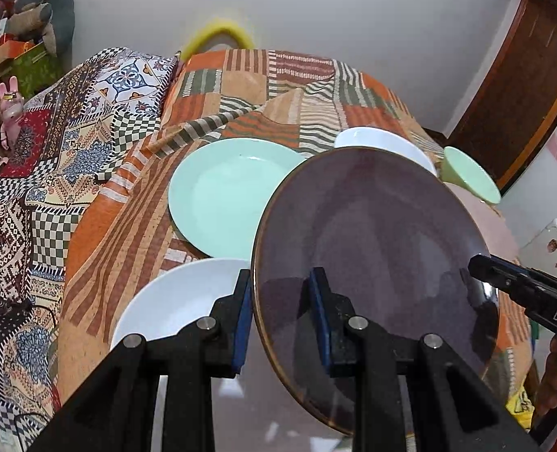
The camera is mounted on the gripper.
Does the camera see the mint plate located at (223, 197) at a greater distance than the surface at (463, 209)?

Yes.

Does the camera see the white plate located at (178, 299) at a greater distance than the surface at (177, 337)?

Yes.

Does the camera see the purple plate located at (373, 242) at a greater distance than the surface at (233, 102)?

No.

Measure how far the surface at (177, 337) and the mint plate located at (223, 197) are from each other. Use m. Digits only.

0.216

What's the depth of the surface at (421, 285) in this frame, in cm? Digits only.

14.9

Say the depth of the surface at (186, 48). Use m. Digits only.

1.032

